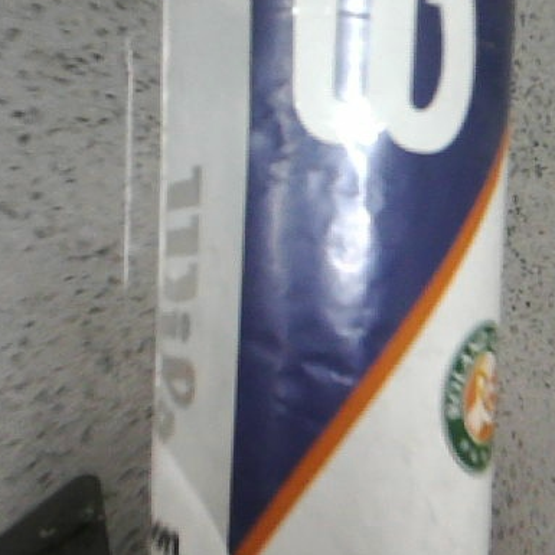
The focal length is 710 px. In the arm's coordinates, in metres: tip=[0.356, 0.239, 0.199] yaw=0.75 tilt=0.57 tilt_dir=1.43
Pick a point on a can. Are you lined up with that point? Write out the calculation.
Can: at (333, 124)
Where the gripper would land: (349, 519)
Offset right in the image ≈ -0.020 m
Offset up in the image ≈ 0.053 m
Image right, in the arm's axes = (cos(yaw), sin(yaw)) = (cos(0.75), sin(0.75)) = (0.732, 0.682)
Image up, in the arm's axes = (-sin(yaw), cos(yaw)) = (-0.682, 0.732)
Move = offset right · image right + offset up · image up = -0.020 · (0.732, 0.682) + 0.053 · (-0.682, 0.732) = (-0.051, 0.025) m
Goal = tip + move = (0.356, 0.239) + (-0.051, 0.025) = (0.305, 0.264) m
Distance to move = √((-0.051)² + 0.025²) = 0.057 m
Lined up (within 0.02 m)? 0.057 ≥ 0.02, so no
